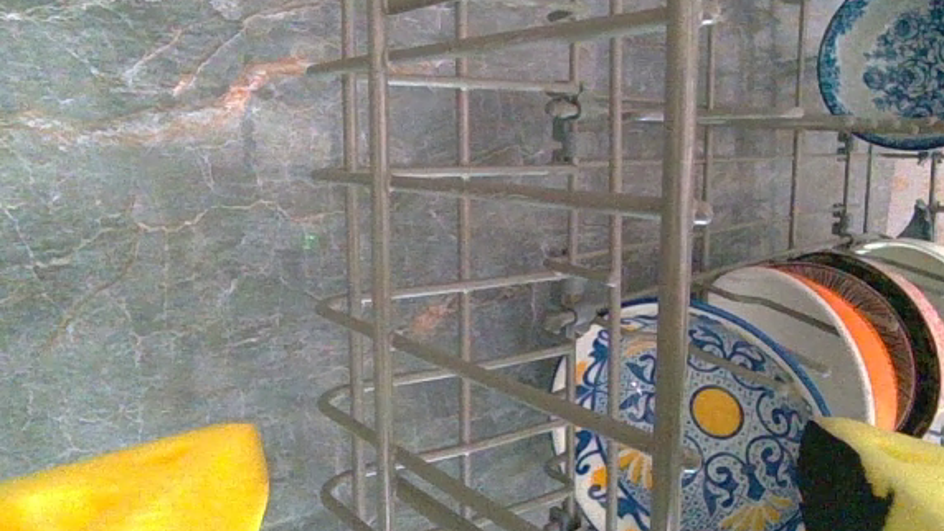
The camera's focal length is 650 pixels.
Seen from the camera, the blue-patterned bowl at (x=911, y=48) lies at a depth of 41.8 cm.
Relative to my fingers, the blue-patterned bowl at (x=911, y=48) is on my right.
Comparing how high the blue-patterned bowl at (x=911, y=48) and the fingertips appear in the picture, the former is higher.
